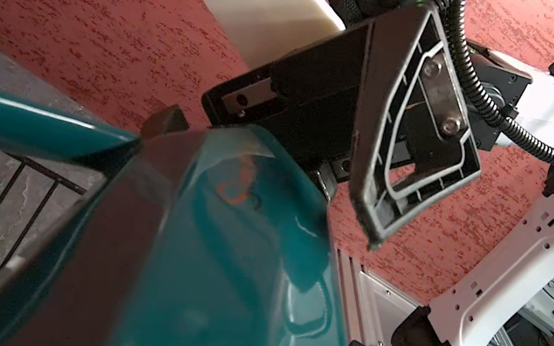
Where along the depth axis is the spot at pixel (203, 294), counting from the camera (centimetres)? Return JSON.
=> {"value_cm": 7.0}
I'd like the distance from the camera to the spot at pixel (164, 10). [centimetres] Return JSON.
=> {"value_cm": 66.4}
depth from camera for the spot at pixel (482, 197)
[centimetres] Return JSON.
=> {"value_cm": 76.0}
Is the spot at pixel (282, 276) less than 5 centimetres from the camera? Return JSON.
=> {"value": false}
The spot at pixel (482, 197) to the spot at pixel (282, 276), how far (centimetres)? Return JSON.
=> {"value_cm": 78.6}
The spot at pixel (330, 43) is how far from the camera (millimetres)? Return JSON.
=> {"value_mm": 163}
